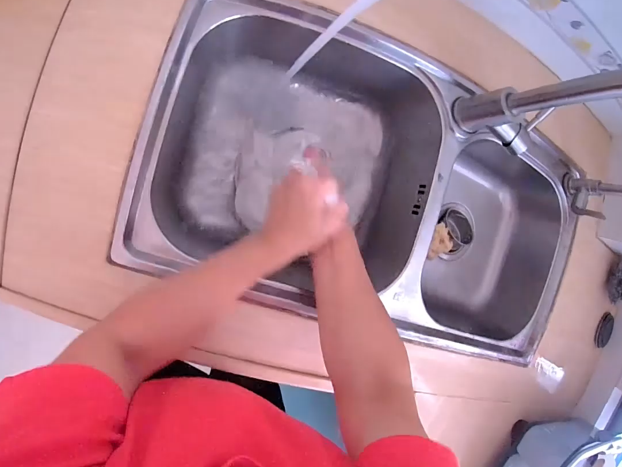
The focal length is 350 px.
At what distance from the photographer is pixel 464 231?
26.87 inches

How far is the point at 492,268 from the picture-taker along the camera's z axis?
2.131 ft

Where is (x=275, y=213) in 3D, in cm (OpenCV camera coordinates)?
(-3.8, -2.2, 38.5)

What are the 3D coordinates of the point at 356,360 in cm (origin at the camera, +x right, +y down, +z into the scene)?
(4.8, 12.3, 33.4)

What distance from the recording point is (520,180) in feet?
2.068

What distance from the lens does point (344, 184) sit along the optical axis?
0.593 meters

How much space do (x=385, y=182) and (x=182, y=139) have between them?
0.334 meters

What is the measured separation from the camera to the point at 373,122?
1.878 ft

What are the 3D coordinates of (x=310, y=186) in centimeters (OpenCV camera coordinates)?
(0.0, -5.0, 37.6)

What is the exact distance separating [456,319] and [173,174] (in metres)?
0.563

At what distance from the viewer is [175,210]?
49.8cm

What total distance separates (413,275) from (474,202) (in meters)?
0.322

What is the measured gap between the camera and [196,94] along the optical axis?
0.491m

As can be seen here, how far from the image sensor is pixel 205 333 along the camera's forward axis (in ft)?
1.152

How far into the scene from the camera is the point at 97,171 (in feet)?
1.153

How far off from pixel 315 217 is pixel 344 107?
0.906 feet
